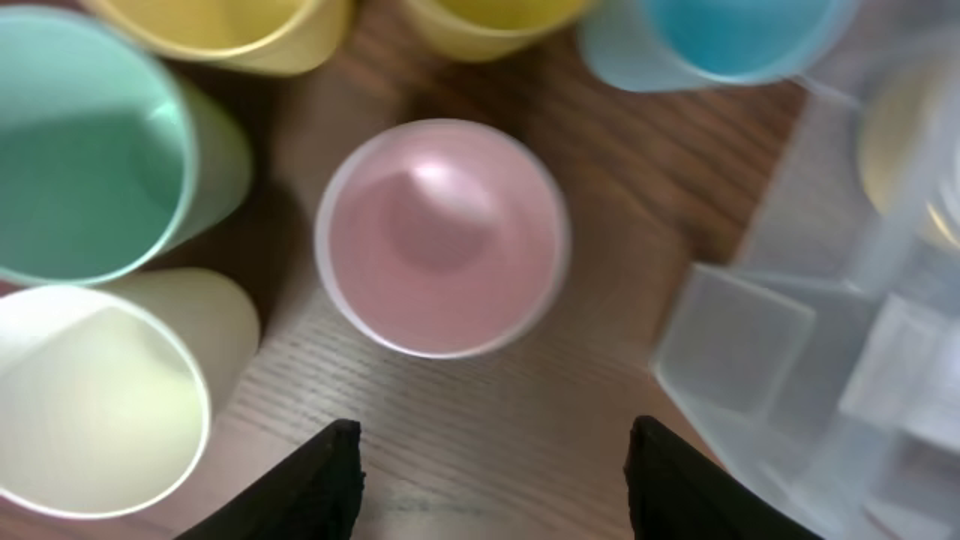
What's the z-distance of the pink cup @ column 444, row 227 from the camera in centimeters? 23.8 centimeters
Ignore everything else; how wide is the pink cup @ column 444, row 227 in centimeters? 8.0 centimeters
